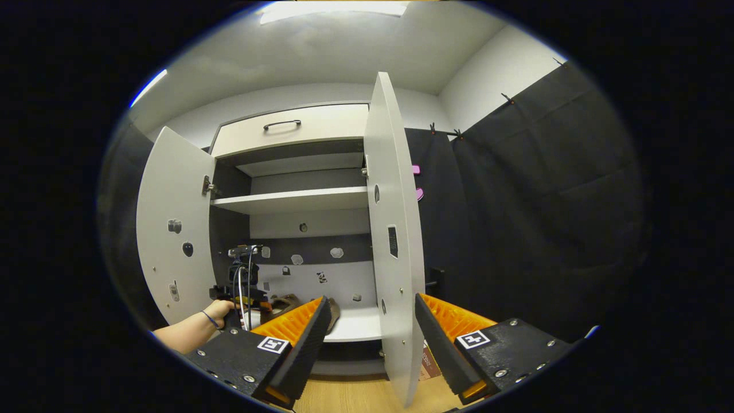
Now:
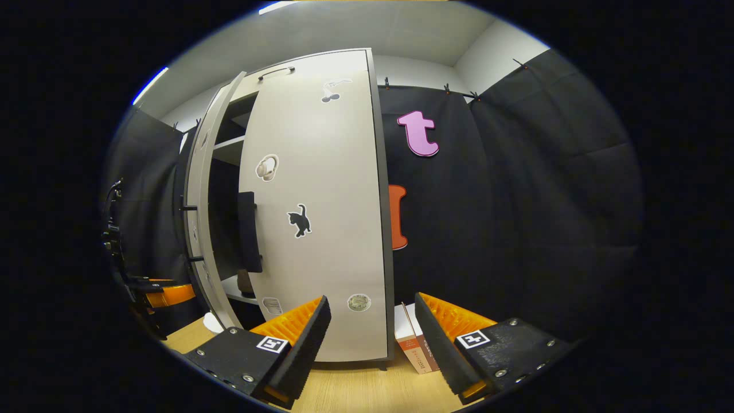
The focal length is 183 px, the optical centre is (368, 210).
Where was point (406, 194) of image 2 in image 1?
hidden
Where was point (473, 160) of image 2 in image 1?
[454, 201]
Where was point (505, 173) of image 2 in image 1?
[483, 211]
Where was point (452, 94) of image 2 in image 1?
[437, 134]
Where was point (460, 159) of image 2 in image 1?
[442, 201]
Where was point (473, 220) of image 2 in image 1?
[453, 255]
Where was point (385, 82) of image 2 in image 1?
hidden
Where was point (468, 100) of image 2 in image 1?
[451, 138]
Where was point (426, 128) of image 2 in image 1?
[412, 172]
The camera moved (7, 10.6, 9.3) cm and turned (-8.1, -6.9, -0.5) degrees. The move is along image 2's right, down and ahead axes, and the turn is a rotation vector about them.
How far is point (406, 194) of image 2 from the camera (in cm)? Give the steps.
In image 1: hidden, so can't triangulate
Estimated depth ≈ 78.7 cm
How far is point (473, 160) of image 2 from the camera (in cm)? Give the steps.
In image 1: (454, 201)
Lens distortion: too large to triangulate
Estimated depth ≈ 81.6 cm
